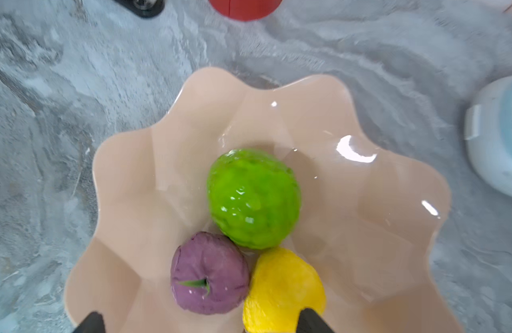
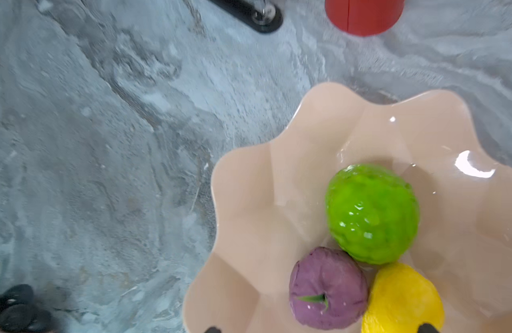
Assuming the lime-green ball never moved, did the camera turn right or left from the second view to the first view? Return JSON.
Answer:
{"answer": "right"}
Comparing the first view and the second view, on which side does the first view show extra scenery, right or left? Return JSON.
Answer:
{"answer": "right"}
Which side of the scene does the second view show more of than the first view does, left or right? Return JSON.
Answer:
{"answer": "left"}
